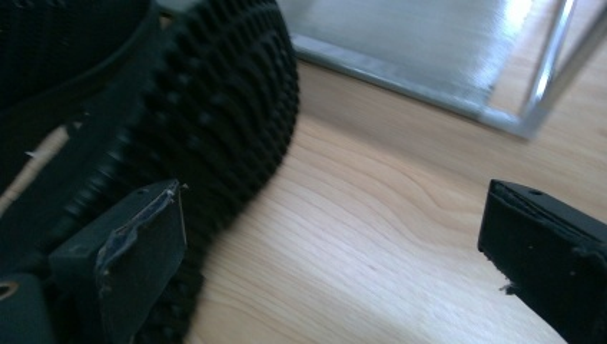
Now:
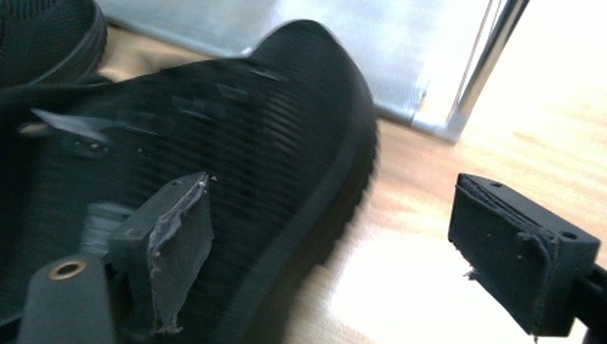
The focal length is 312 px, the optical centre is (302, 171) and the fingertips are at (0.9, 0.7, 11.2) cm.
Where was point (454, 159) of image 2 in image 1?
[528, 158]
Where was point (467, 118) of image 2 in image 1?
[547, 114]
